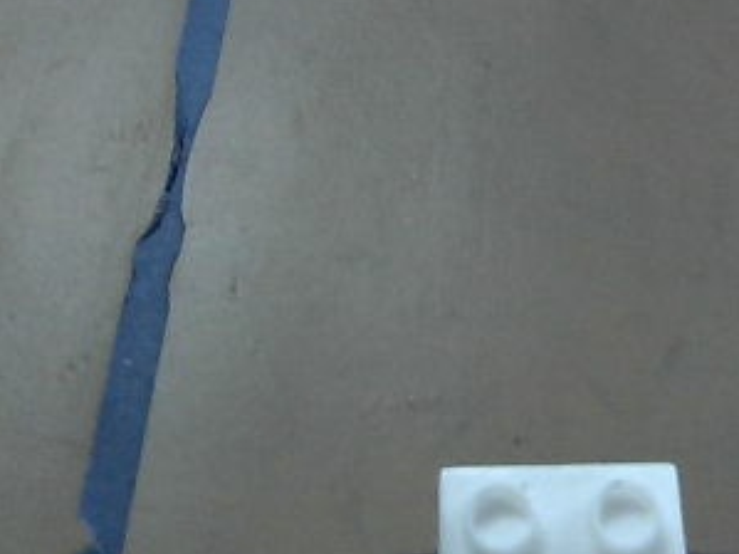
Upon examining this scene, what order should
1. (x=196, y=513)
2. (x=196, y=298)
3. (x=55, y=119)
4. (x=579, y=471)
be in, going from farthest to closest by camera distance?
(x=55, y=119) → (x=196, y=298) → (x=196, y=513) → (x=579, y=471)

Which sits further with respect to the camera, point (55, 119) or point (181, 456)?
point (55, 119)

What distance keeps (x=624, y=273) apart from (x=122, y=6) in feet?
0.462

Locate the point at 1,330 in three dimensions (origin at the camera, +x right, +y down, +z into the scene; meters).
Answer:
(-0.077, 0.011, 0.252)

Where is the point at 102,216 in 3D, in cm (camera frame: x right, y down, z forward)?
(-6.0, -1.4, 26.4)

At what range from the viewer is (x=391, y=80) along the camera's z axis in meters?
0.281

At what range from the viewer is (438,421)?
24.3cm

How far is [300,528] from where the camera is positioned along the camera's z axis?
0.233m

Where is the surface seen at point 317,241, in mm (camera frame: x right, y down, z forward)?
(-12, -8, 261)

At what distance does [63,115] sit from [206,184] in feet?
0.129

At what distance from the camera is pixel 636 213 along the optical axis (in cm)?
26.4

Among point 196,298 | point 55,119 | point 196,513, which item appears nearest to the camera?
point 196,513

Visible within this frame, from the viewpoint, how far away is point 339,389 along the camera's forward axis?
0.246m

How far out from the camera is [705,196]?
26.6 cm

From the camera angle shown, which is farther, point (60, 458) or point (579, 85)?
point (579, 85)

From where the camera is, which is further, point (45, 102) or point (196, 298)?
point (45, 102)

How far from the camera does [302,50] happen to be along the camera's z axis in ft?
0.935

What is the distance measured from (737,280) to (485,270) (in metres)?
0.058

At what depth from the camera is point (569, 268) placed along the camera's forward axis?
0.258 meters

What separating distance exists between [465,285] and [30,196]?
0.328ft

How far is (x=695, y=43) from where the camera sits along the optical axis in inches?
11.28

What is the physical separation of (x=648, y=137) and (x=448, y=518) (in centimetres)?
15.1

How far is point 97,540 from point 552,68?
0.496 feet
